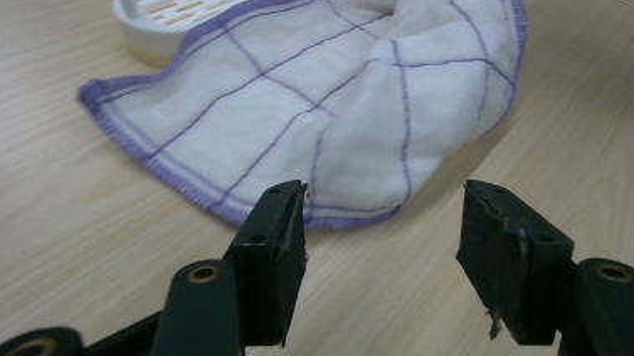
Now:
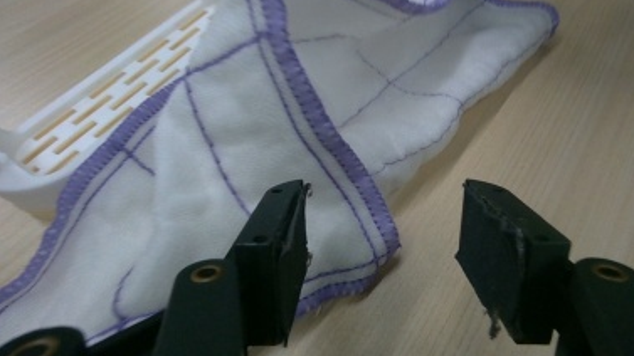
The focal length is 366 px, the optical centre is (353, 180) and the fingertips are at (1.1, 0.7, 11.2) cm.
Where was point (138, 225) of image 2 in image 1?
[225, 75]
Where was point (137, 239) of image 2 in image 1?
[223, 81]
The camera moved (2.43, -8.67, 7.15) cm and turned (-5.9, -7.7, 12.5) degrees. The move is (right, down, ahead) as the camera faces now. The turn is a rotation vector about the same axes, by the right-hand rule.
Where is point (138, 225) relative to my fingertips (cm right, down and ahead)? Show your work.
Match in image 1: (225, 75)
Lens distortion: small
Without the rotation = (225, 75) rotated by (5.9, 7.7, -12.5) degrees = (251, 63)
Shift in y = 63 - 225 = -162 px
Pixels from centre = 63 - 180 = -117 px
Depth = (focal length × move down - pixels from centre × move ahead) / shift = (366 × (-8.67) - (-117) × 7.15) / (-162) = (-3173.22 - (-836.55)) / (-162) = -2336.67 / (-162) = 14.4 cm
Right of the camera = (x - centre x) × depth / focal length = (138 - 353) × 14.4 / 366 = -8.5 cm
Down from the camera = (y - centre y) × depth / focal length = (225 - 180) × 14.4 / 366 = 1.8 cm
Offset = (right, down, depth) - fingertips = (-8.5, 1.8, 14.4) - (1.1, 0.7, 11.2) = (-9.6, 1.1, 3.2) cm
Is that point where the fingertips would close? no
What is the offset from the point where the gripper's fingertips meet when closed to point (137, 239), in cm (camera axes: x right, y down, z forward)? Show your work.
Match in image 1: (223, 81)
Lens distortion: small
Without the rotation = (223, 81) rotated by (5.9, 7.7, -12.5) degrees = (251, 70)
Shift in y = 70 - 239 = -169 px
Pixels from centre = 70 - 180 = -110 px
Depth = (focal length × move down - pixels from centre × move ahead) / shift = (366 × (-8.67) - (-110) × 7.15) / (-169) = (-3173.22 - (-786.5)) / (-169) = -2386.72 / (-169) = 14.1 cm
Right of the camera = (x - centre x) × depth / focal length = (137 - 353) × 14.1 / 366 = -8.3 cm
Down from the camera = (y - centre y) × depth / focal length = (239 - 180) × 14.1 / 366 = 2.3 cm
Offset = (right, down, depth) - fingertips = (-8.3, 2.3, 14.1) - (1.1, 0.7, 11.2) = (-9.4, 1.6, 2.9) cm
Is that point where the fingertips would close? no
